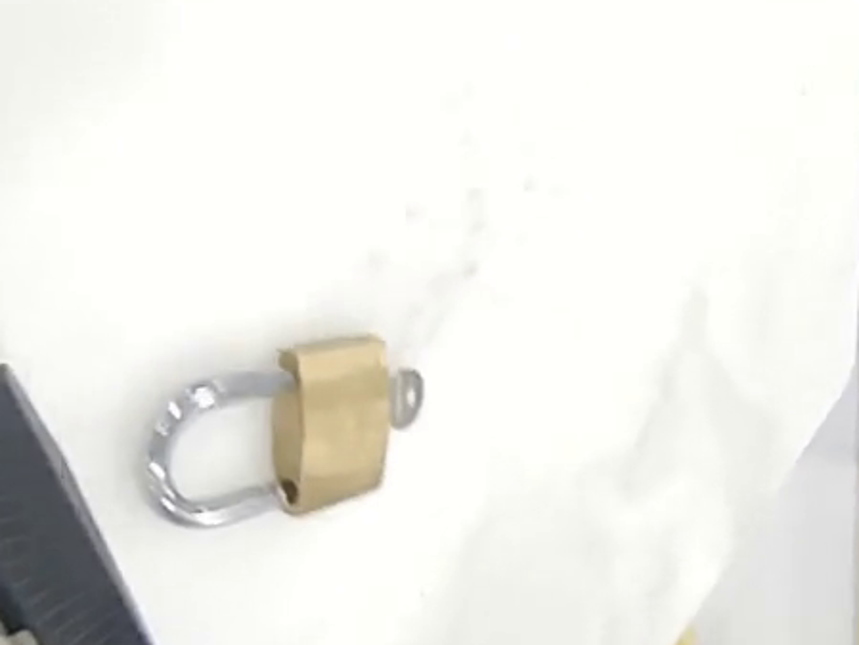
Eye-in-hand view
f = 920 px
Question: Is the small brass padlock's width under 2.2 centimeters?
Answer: no

